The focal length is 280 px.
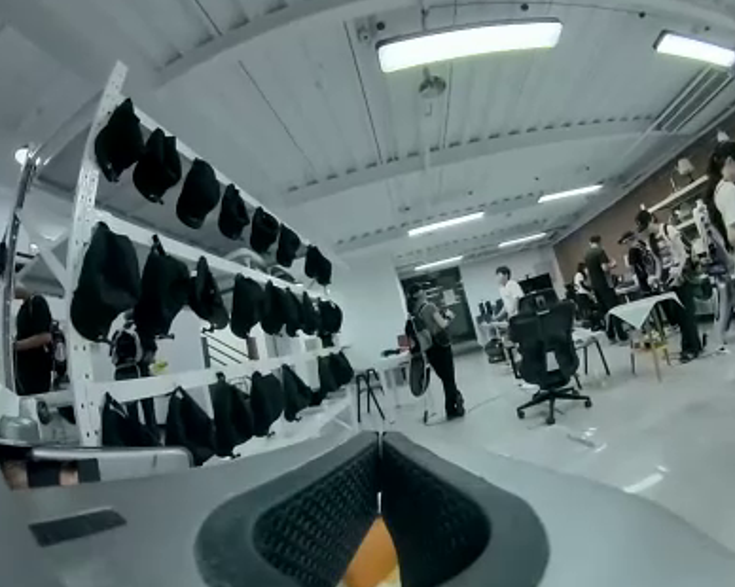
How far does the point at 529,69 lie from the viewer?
191.7 centimetres

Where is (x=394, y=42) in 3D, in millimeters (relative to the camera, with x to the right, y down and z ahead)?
(141, -1416, 1313)

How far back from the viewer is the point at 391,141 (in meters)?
2.76

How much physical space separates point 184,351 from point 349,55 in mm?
4174

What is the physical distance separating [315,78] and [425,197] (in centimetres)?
262.2

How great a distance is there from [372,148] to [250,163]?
1.25 metres

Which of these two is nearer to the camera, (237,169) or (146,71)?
(146,71)

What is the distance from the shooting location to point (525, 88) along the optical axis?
2.15 m

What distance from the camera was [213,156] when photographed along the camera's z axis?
2.35 meters

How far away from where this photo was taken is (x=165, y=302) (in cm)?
70.9

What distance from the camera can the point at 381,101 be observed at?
2.21 m

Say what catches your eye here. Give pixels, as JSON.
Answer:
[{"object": "orange pillow", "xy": [370, 557]}]

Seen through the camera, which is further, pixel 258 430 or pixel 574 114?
pixel 574 114

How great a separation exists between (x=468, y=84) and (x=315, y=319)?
7.704ft

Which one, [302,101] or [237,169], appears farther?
[237,169]

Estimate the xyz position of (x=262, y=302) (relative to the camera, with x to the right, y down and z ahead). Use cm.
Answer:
(-44.0, 3.5, 116.9)

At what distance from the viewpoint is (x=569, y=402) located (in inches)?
86.72

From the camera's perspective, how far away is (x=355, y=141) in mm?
2664
